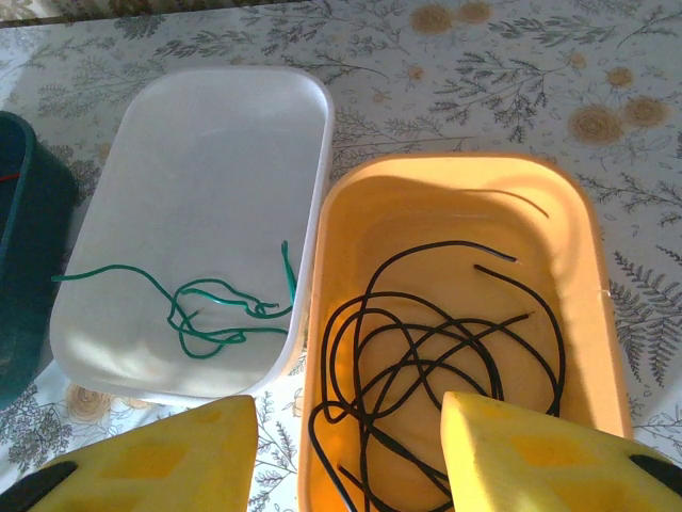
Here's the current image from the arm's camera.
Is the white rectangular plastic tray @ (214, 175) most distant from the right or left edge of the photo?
Right.
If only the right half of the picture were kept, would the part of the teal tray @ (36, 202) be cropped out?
Yes.
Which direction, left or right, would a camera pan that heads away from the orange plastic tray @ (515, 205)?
Left.
